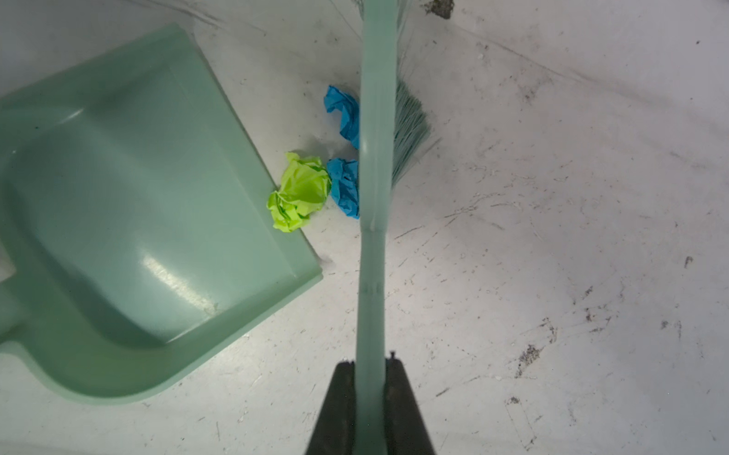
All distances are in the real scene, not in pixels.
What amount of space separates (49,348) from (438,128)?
229mm

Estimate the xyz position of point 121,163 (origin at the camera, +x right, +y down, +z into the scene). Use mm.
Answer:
(-127, -32, 161)

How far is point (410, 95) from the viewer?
0.616 feet

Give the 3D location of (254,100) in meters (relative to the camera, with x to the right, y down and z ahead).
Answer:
(-0.061, -0.067, 0.169)

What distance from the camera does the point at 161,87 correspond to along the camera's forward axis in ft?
0.52

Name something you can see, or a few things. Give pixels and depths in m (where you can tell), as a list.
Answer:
- brush [376, 76]
- dustpan [134, 219]: 0.168 m
- paper scraps [347, 111]: 0.178 m
- table [599, 219]: 0.242 m
- lime-green wad [300, 193]: 0.172 m

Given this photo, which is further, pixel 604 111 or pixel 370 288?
pixel 604 111

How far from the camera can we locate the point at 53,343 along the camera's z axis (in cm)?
15.2

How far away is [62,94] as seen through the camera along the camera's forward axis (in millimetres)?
148

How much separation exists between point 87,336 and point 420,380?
0.658 ft

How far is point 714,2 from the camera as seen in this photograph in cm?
22.7

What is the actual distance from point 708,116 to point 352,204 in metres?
0.31

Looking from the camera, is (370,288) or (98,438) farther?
(98,438)

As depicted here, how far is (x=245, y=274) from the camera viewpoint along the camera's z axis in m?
0.19

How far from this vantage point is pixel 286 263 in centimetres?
19.1

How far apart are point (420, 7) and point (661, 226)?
0.26 meters

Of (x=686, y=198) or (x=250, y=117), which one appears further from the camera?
(x=686, y=198)

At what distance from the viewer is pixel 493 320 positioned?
236 mm
